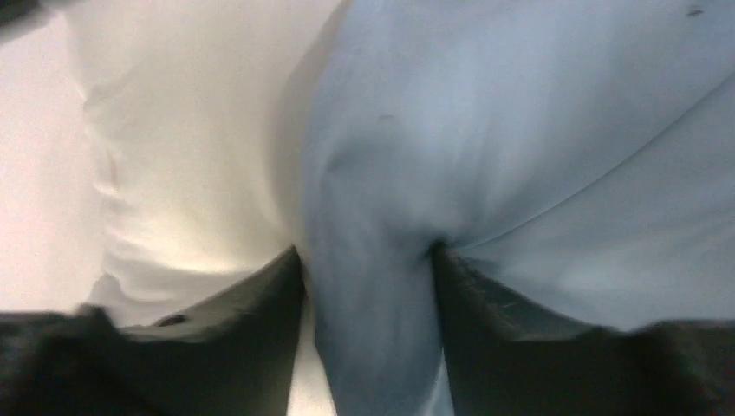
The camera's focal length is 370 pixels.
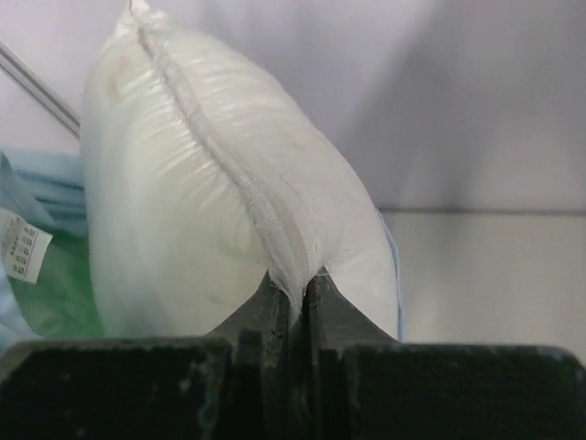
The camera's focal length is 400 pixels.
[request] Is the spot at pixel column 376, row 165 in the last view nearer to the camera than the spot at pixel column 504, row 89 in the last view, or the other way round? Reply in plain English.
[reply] The spot at pixel column 504, row 89 in the last view.
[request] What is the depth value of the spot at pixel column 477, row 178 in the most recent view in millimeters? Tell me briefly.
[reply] Depth: 667 mm.
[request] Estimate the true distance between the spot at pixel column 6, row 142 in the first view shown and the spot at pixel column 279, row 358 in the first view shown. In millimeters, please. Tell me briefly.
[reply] Estimated: 273 mm.
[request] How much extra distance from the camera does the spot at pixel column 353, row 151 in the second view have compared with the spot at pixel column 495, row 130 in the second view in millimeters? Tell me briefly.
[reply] Roughly 125 mm.
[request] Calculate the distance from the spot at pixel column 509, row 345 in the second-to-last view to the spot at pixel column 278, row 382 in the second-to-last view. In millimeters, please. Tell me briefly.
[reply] About 67 mm, straight-line.
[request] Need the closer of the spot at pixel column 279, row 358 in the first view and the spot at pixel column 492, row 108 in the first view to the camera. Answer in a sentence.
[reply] The spot at pixel column 279, row 358 in the first view is nearer.
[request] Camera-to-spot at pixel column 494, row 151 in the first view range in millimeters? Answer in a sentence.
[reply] Its depth is about 155 mm.
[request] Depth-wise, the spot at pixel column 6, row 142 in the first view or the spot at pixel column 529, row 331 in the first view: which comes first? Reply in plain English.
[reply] Closer: the spot at pixel column 529, row 331 in the first view
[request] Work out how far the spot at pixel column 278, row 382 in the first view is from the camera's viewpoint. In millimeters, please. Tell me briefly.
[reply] Maybe 102 mm.
